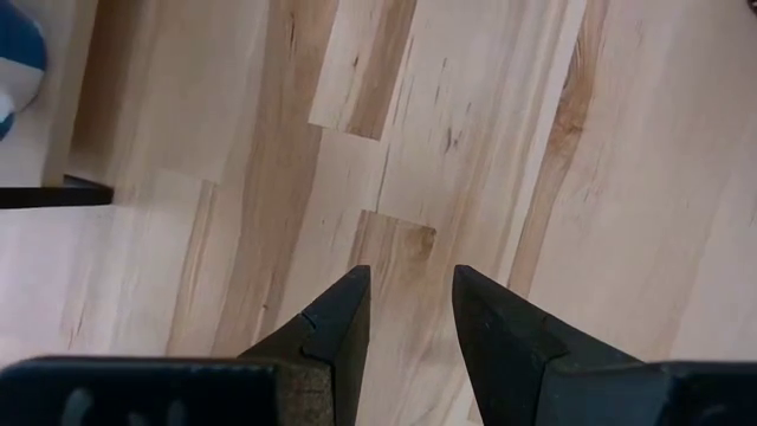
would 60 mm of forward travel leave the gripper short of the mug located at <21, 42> Yes
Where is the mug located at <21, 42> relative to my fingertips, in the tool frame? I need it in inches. left: 7.3, up: 2.8, forward: 4.1
